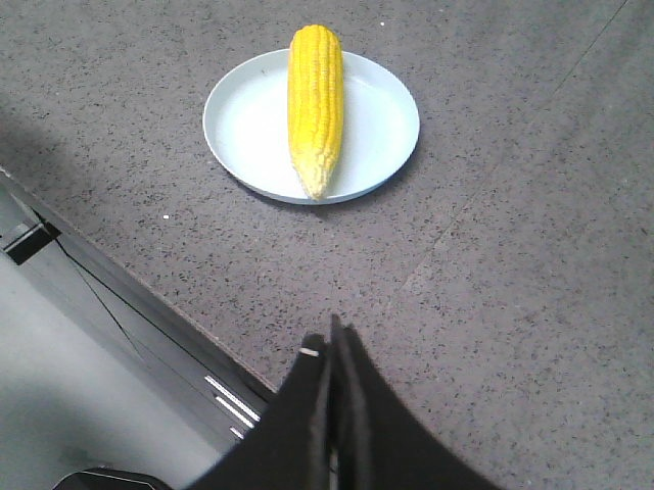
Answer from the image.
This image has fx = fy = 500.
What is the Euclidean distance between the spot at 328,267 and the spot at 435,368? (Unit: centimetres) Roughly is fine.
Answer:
10 centimetres
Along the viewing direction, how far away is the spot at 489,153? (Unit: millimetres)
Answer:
440 millimetres
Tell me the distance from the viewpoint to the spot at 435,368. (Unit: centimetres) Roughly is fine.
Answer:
33 centimetres
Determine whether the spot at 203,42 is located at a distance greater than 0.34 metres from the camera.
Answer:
Yes
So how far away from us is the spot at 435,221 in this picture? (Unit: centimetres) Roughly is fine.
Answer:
40 centimetres
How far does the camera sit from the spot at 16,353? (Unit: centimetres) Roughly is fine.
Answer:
111 centimetres
